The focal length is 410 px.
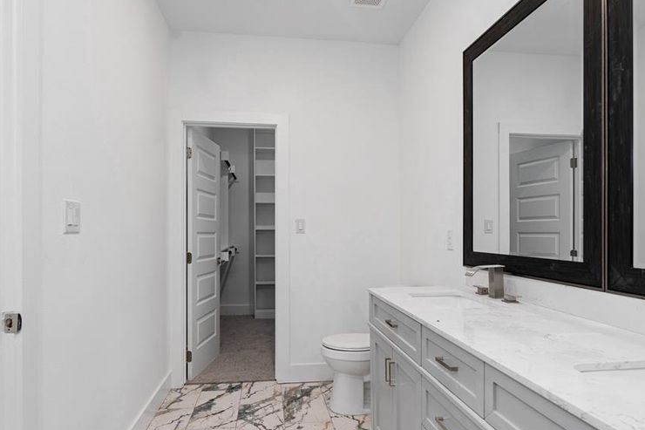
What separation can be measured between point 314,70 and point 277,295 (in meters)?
1.81

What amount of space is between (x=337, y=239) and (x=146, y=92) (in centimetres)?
171

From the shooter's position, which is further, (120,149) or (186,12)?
(186,12)

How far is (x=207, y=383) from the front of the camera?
3160 millimetres

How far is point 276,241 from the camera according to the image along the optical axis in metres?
3.25

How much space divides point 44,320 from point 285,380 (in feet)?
7.10

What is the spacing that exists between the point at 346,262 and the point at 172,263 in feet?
4.40

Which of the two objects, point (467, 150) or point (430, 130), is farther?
point (430, 130)

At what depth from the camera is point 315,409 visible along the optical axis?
2.74 meters

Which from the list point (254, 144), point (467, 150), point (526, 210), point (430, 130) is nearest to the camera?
point (526, 210)

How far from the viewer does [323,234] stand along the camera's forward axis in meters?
3.29

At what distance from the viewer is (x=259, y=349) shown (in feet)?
13.1

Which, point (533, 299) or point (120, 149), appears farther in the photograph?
point (120, 149)

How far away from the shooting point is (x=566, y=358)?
1.02 metres

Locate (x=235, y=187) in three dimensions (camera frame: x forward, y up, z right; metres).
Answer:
(5.57, 0.37, -1.17)

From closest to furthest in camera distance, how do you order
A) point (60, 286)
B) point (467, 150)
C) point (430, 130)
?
point (60, 286)
point (467, 150)
point (430, 130)

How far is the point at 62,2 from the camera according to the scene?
1519 mm

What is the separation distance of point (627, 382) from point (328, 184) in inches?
99.6

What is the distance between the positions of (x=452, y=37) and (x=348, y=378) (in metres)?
2.23

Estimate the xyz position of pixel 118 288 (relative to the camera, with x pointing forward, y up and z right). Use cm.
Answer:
(206, -37, -101)

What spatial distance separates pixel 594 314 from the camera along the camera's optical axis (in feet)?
4.56

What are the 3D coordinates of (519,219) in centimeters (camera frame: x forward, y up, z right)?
(186, -2, 88)

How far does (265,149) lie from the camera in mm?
5426
